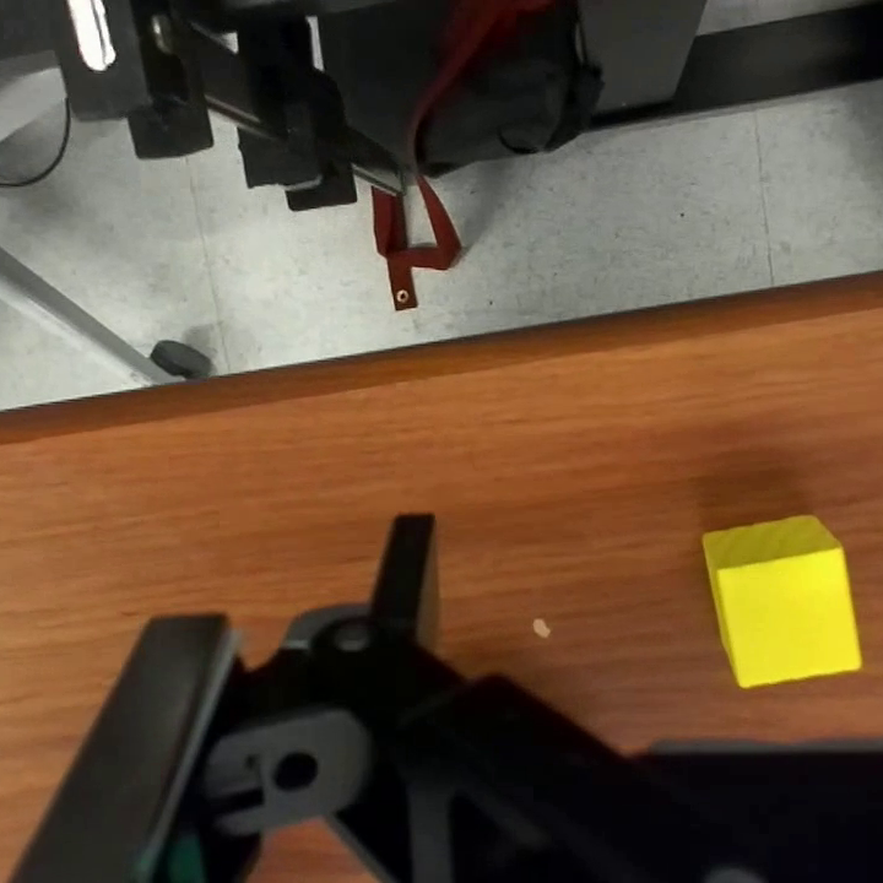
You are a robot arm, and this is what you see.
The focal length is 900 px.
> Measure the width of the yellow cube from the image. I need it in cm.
3.1 centimetres
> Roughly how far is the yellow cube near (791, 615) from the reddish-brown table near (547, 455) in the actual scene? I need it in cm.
7.3 centimetres
